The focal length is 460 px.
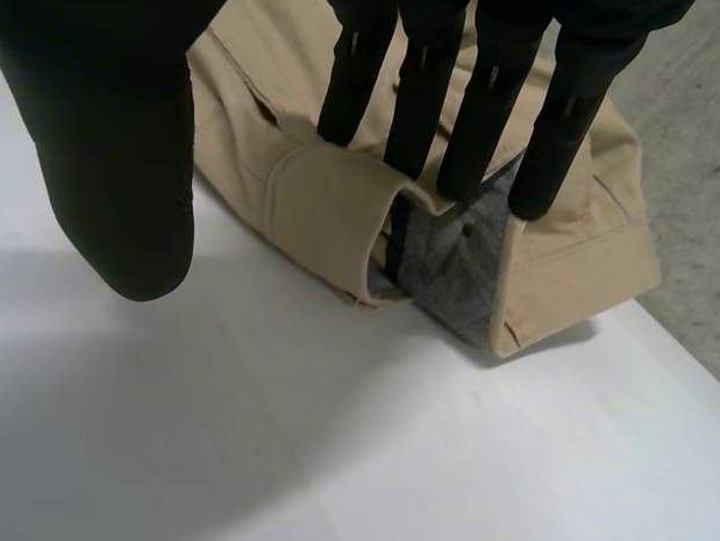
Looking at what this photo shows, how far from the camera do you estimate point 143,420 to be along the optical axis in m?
0.205

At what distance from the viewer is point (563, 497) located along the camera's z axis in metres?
0.292

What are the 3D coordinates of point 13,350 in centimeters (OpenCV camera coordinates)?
(-15.1, 3.5, 19.6)

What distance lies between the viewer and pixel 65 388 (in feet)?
0.647

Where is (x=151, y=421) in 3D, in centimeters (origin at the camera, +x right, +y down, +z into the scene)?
(-9.4, 6.8, 20.6)

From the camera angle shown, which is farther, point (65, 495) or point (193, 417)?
point (193, 417)

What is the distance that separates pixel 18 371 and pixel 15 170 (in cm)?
12.0

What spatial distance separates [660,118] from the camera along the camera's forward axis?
51.4 centimetres

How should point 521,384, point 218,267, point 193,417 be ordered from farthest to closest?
point 521,384, point 218,267, point 193,417

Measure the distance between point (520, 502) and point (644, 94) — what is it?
1.574ft

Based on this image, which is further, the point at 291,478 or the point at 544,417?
the point at 544,417

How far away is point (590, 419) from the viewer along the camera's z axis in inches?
13.78

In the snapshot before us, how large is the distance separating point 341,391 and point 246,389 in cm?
5.5

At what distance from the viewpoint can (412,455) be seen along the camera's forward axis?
259 millimetres

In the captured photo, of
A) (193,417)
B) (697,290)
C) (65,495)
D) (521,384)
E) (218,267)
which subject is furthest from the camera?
(697,290)

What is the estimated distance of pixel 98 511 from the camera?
0.178 meters

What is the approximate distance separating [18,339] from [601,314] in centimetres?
46.8

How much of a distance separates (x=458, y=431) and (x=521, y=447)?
2.01 inches

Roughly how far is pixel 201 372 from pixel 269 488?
0.212ft

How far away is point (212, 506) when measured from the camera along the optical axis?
197mm

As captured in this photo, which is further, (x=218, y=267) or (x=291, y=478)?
(x=218, y=267)

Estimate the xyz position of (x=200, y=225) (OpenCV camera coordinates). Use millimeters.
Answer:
(-99, -28, 283)

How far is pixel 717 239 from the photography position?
19.12 inches
